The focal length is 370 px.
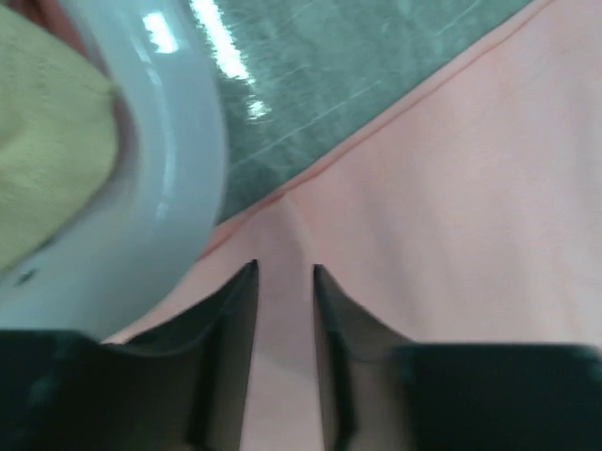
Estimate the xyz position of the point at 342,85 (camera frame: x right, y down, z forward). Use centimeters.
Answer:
(2.0, -6.5, 16.7)

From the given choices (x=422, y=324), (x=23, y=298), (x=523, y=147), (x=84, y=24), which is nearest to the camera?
(x=84, y=24)

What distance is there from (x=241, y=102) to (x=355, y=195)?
7.0cm

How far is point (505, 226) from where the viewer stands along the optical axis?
211 mm

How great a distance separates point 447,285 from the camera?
0.214 meters

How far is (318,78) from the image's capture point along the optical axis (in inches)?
6.46

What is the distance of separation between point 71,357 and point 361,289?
17.8cm

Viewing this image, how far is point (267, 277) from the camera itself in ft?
0.617

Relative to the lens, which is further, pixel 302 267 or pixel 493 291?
pixel 493 291

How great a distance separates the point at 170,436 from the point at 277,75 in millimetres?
143

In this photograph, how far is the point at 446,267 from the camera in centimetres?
21.0

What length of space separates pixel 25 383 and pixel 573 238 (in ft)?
0.893

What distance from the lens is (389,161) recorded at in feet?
0.600

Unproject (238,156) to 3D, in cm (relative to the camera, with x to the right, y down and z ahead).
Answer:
(-2.8, -3.2, 16.7)

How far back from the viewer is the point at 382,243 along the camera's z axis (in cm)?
19.6

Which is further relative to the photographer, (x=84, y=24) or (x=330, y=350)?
(x=84, y=24)

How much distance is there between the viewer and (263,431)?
0.717 feet
